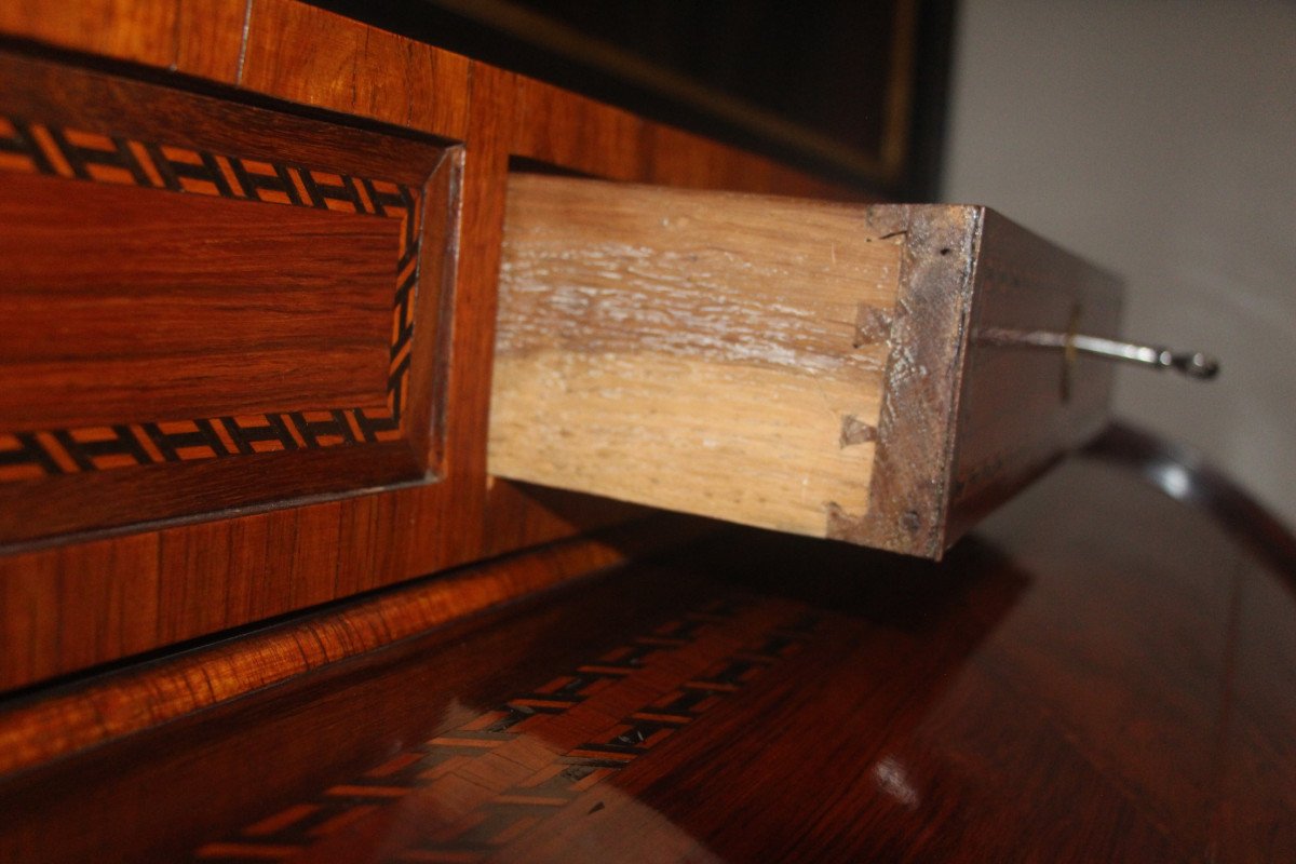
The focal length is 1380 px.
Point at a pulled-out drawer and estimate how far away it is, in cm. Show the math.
Position in the image: (790, 355)
Edges: (499, 335), (1110, 381)
Span in the image = √((1110 - 499)² + (381 - 335)²) = 613 px
Real span ≈ 12.3 cm
Distance = focal length × real span / span in the image = 1380 × 12.3 / 613 = 27.7 cm
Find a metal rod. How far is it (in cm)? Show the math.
Position in the image: (1109, 349)
Edges: (980, 333), (1218, 367)
Span in the image = √((1218 - 980)² + (367 - 333)²) = 240 px
Real span ≈ 6.3 cm
Distance = focal length × real span / span in the image = 1380 × 6.3 / 240 = 36.2 cm
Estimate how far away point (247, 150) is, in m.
0.246
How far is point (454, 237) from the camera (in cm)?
28.5
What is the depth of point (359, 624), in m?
0.274
